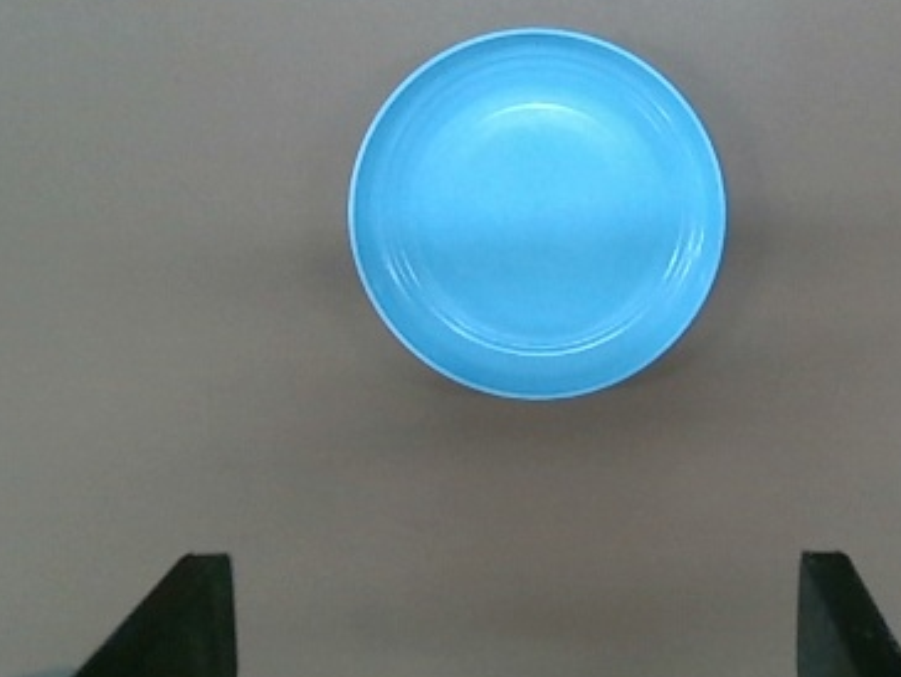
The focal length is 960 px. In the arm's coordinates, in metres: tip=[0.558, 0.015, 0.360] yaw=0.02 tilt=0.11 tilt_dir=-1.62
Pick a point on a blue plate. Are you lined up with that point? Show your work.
Blue plate: at (539, 216)
Going straight down, the gripper lands at: (566, 195)
Gap right in the picture ≈ -0.015 m
Gap up in the picture ≈ -0.012 m
Picture right, in the arm's axes = (cos(yaw), sin(yaw)) = (cos(0.02), sin(0.02)) = (1.000, 0.020)
Picture up, in the arm's axes = (-sin(yaw), cos(yaw)) = (-0.020, 1.000)
Move = gap right × picture right + gap up × picture up = -0.015 × (1.000, 0.020) + (-0.012) × (-0.020, 1.000) = (-0.015, -0.012) m
New position = tip + move = (0.558, 0.015) + (-0.015, -0.012) = (0.543, 0.003) m
Length of the move = √((-0.015)² + (-0.012)²) = 0.019 m
Lined up (within 0.02 m)? 0.019 < 0.02, so yes
